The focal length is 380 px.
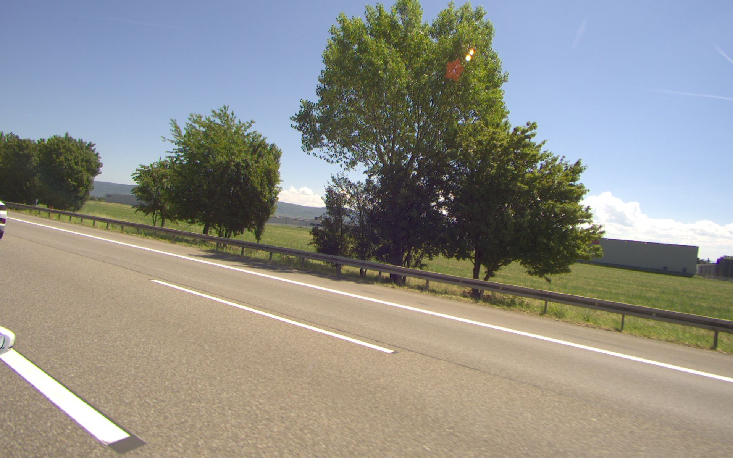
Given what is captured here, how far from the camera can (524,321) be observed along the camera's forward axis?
991 cm

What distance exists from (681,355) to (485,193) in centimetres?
979

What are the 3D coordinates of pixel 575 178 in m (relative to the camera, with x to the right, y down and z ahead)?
(9.31, -2.62, 16.94)

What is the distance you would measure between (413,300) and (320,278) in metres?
4.11

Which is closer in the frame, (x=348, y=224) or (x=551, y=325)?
(x=551, y=325)

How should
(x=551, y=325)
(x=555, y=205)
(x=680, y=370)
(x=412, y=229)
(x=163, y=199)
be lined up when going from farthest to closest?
(x=163, y=199) > (x=412, y=229) > (x=555, y=205) > (x=551, y=325) > (x=680, y=370)

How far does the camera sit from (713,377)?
250 inches

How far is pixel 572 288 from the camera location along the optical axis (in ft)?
121

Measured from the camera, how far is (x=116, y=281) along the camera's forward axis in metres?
7.97

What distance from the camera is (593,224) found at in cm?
1621

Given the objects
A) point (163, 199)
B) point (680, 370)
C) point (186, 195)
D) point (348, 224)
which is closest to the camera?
point (680, 370)

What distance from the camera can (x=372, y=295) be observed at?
10840 millimetres

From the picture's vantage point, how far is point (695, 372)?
6.85 m

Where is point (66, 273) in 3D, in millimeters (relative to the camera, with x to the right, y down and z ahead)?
(-6418, 700, 8005)

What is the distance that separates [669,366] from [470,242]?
12.6m

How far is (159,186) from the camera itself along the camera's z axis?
107 ft

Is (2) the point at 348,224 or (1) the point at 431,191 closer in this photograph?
(1) the point at 431,191

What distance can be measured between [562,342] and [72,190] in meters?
49.2

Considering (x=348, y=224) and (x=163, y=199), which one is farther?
(x=163, y=199)

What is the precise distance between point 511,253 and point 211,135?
74.5 feet

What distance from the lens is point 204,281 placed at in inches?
376

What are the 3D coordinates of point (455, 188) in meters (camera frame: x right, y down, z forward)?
(4.25, -2.37, 18.38)

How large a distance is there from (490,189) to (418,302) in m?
8.13
